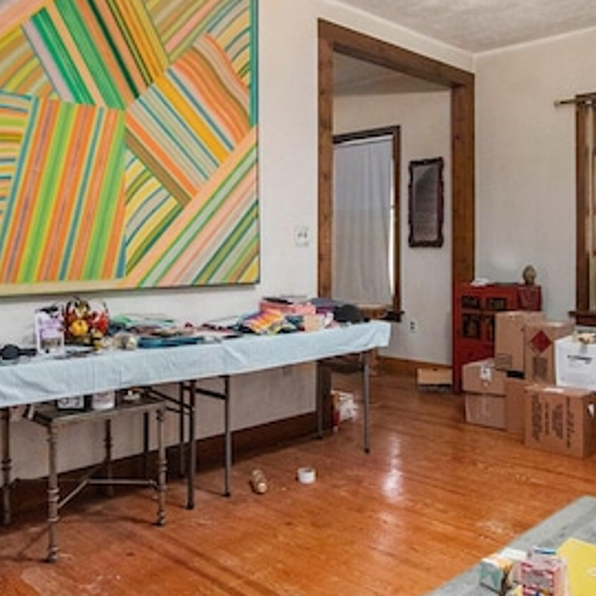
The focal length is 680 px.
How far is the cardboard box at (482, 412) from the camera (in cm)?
461.3
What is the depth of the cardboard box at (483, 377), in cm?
463.7
